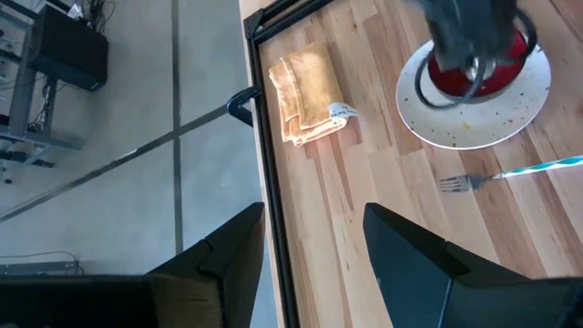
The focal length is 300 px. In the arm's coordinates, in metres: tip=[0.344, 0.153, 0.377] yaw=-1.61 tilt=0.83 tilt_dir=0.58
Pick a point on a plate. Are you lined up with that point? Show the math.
Plate: pixel (474, 128)
Where the gripper would land if it went straight down: (447, 246)
Error right in the image ≈ 0.060 m
Error up in the image ≈ 0.168 m
Image right, in the arm's axes = (cos(yaw), sin(yaw)) = (cos(-1.61), sin(-1.61)) = (-0.039, -0.999)
Image up, in the arm's axes = (-sin(yaw), cos(yaw)) = (0.999, -0.039)
Move = error right × image right + error up × image up = 0.060 × (-0.039, -0.999) + 0.168 × (0.999, -0.039) = (0.165, -0.066) m
Goal = tip + move = (0.344, 0.153) + (0.165, -0.066) = (0.509, 0.087) m
Distance to move = √(0.165² + (-0.066)²) = 0.178 m
Lined up (within 0.02 m)? 0.178 ≥ 0.02, so no
